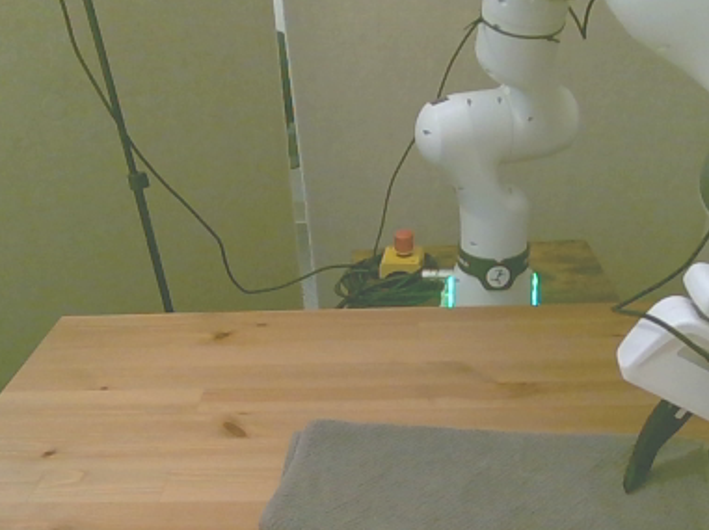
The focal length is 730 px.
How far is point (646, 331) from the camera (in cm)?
57.7
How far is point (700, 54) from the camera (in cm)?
67.3
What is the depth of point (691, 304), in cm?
56.7
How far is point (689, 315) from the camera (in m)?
0.554
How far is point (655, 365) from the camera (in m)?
0.584
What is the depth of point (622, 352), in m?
0.597
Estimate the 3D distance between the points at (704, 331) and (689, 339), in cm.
1.5
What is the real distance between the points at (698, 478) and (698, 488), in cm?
1.0
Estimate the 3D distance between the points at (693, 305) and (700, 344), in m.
0.033
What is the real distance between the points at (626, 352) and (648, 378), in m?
0.028
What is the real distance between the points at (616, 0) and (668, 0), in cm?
4.8
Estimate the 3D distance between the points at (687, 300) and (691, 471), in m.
0.170
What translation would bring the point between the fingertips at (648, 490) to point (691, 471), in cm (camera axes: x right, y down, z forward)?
3.5, -1.8, -0.9
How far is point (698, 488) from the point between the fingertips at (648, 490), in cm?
4.2
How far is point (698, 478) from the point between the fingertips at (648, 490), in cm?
4.5
